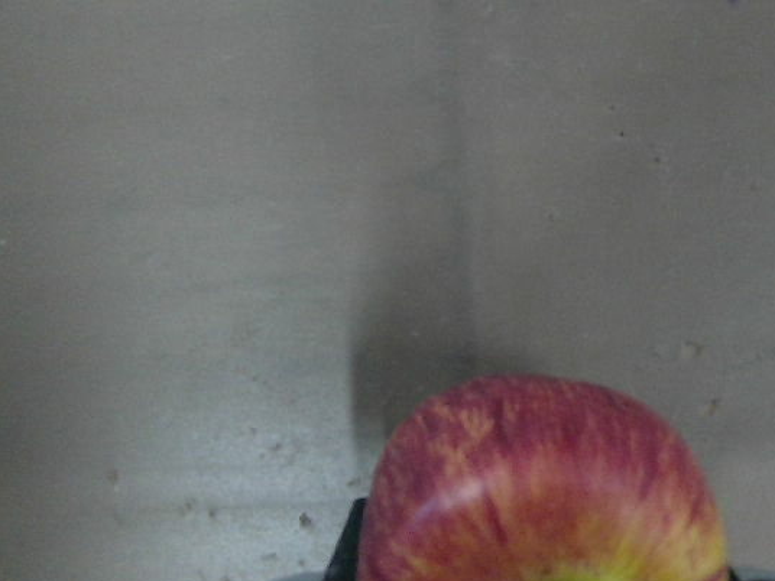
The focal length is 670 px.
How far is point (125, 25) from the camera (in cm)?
14.9
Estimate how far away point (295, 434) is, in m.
0.158
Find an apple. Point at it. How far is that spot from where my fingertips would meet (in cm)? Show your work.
Where the fingertips would meet: pixel (514, 532), depth ~ 16.0 cm
Apple: pixel (540, 506), depth ~ 10.6 cm
Forward = object depth - fingertip depth = 10.6 - 16.0 = -5.4 cm
Right of the fingertips ~ 0.0 cm
Down from the fingertips ~ -2.4 cm
Distance = sqrt(forward**2 + right**2 + down**2) = sqrt((-5.4)**2 + 0.0**2 + (-2.4)**2) = 5.9 cm
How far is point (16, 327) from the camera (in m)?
0.157
